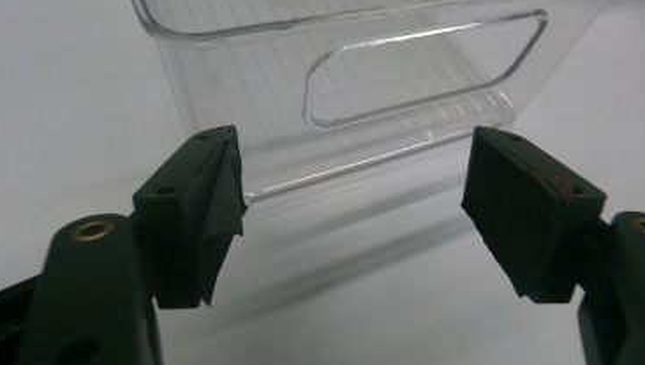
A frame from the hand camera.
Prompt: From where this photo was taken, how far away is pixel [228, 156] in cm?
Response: 9.6 cm.

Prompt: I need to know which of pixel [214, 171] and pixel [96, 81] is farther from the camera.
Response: Pixel [96, 81].

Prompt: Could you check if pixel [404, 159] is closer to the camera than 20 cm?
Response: Yep.

